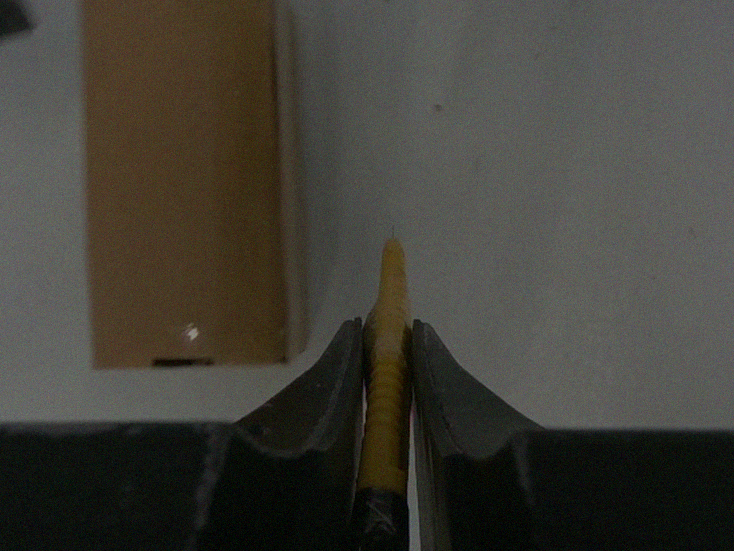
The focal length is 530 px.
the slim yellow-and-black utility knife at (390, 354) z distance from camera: 12.6 cm
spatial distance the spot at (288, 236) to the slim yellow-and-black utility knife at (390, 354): 13.5 cm
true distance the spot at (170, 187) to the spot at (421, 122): 12.9 cm
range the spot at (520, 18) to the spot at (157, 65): 18.0 cm
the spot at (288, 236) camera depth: 24.8 cm
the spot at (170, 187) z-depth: 24.1 cm
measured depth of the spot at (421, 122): 27.5 cm
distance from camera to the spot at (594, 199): 26.1 cm
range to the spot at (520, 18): 26.5 cm
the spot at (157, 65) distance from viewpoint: 24.1 cm
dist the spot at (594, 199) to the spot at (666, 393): 10.6 cm
